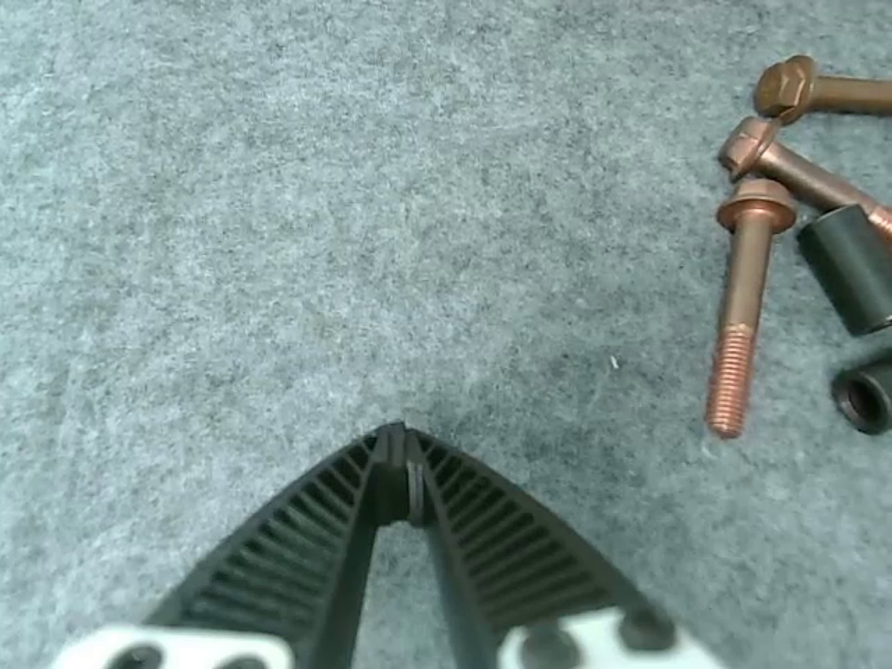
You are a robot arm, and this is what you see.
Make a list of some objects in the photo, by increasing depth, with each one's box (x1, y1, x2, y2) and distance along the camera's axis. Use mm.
copper flange bolt: [707, 178, 796, 438]; 181 mm
copper flange bolt: [719, 117, 892, 243]; 189 mm
copper flange bolt: [754, 54, 892, 125]; 198 mm

